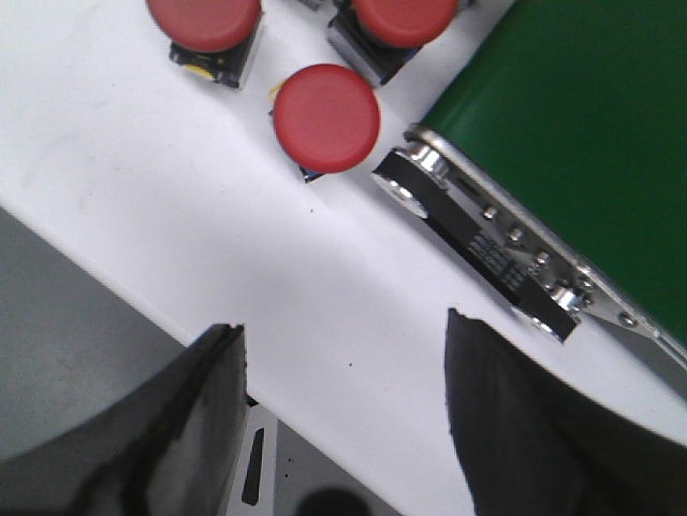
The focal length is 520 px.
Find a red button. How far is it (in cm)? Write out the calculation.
Position in the image: (325, 106)
Opposite edges: (326, 65), (326, 172)
Size in pixels = 172 - 65 = 107 px
Real size ≈ 3.7 cm
Distance from the camera = focal length · real size / size in pixels = 520 · 3.7 / 107 = 18.0 cm
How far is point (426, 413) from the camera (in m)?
0.28
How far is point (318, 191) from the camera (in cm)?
26.0
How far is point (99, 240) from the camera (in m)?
0.25
